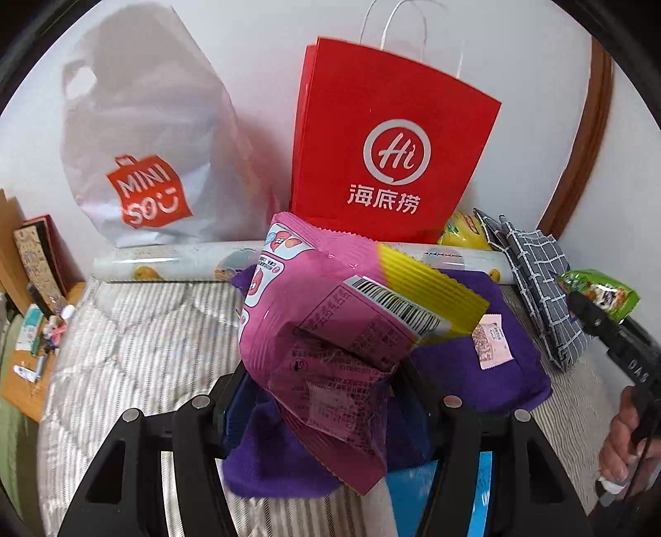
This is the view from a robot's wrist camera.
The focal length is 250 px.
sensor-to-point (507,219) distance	35.8 centimeters
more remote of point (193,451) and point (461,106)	Point (461,106)
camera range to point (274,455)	14.6 centimeters
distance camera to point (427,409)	7.0 centimeters
